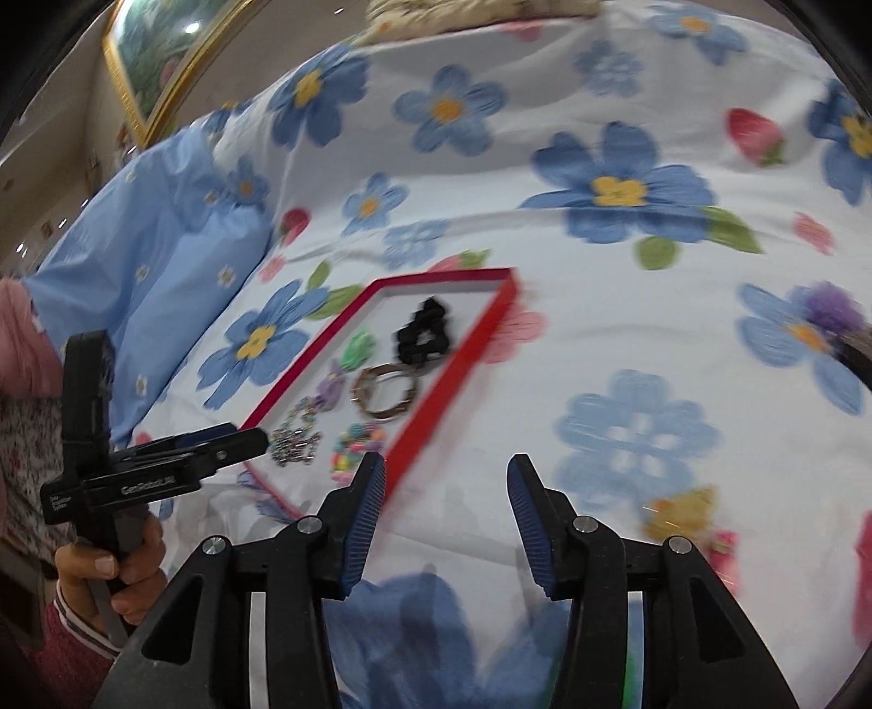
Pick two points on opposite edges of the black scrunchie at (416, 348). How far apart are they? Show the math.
True size ≈ 6.1 cm
Edges: (403, 363), (446, 314)
Size in pixels = √((446 - 403)² + (363 - 314)²) = 65 px
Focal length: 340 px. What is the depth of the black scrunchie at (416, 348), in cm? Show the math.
Distance = focal length · true size / size in pixels = 340 · 6.1 / 65 = 31.9 cm
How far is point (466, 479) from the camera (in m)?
0.21
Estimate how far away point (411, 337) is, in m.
0.32
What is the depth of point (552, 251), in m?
0.35
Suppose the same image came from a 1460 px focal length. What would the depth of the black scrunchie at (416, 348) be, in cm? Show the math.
Distance = focal length · true size / size in pixels = 1460 · 6.1 / 65 = 137.0 cm
